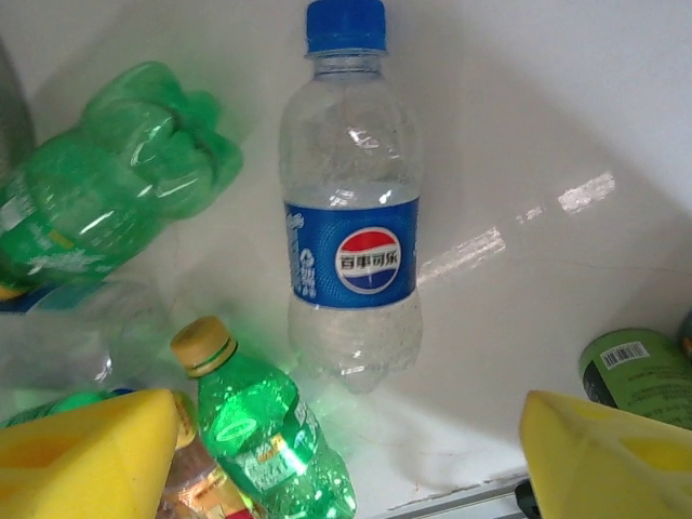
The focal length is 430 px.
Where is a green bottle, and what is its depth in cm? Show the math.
Position in the image: (143, 162)
Edge pixels: (64, 133), (143, 249)
Span in the image = √((143 − 64)² + (249 − 133)²) = 140 px
Actual span ≈ 5.7 cm
Distance from the camera = focal length × actual span / span in the image = 430 × 5.7 / 140 = 17.5 cm
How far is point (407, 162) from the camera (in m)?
0.158
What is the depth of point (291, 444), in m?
0.237
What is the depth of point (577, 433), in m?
0.073
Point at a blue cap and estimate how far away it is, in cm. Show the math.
Position in the image: (340, 24)
Edge pixels: (307, 26), (385, 26)
Span in the image = 385 − 307 = 78 px
Actual span ≈ 2.8 cm
Distance from the camera = focal length × actual span / span in the image = 430 × 2.8 / 78 = 15.4 cm
